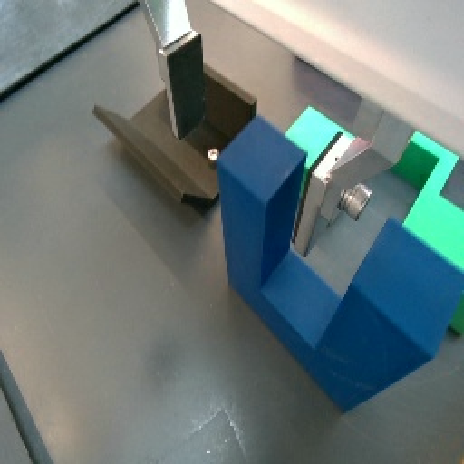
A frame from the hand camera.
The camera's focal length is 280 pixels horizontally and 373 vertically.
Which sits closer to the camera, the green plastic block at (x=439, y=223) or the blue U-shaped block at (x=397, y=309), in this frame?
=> The blue U-shaped block
